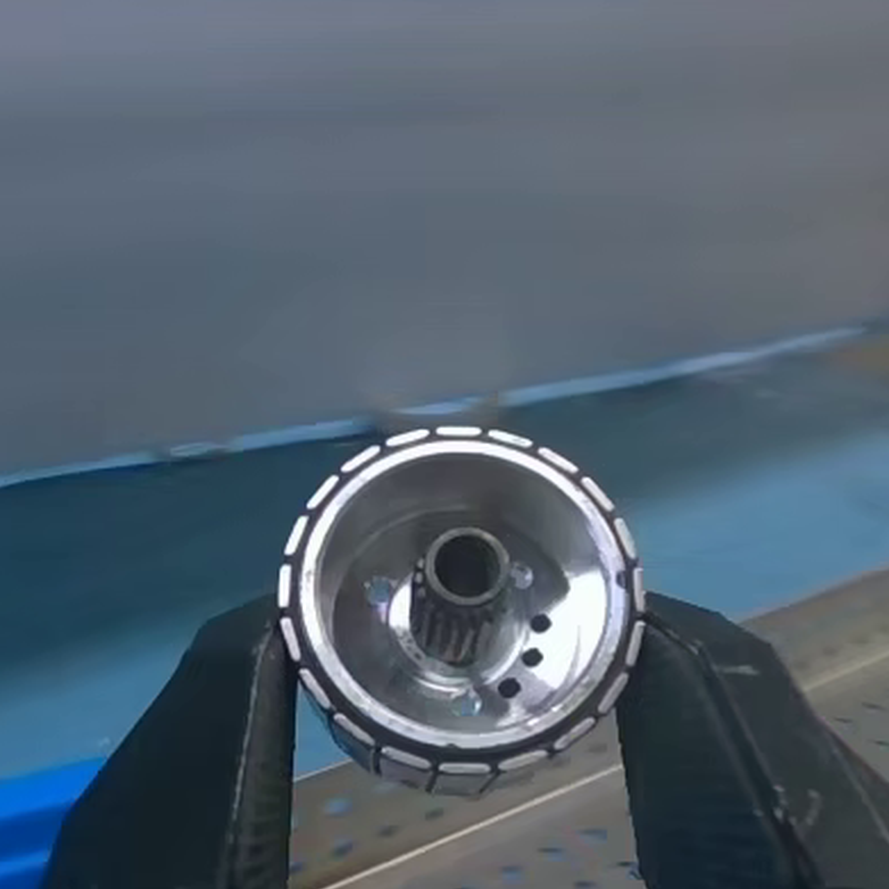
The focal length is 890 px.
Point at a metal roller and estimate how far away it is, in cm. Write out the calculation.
Position in the image: (460, 596)
Edge pixels: (360, 452), (560, 751)
Size in the image = √((560 - 360)² + (751 - 452)²) = 360 px
Physical size ≈ 3.8 cm
Depth = focal length × physical size / size in the image = 890 × 3.8 / 360 = 9.4 cm
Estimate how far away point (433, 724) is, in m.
0.093
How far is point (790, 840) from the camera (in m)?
0.062
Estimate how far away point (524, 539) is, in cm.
10.1
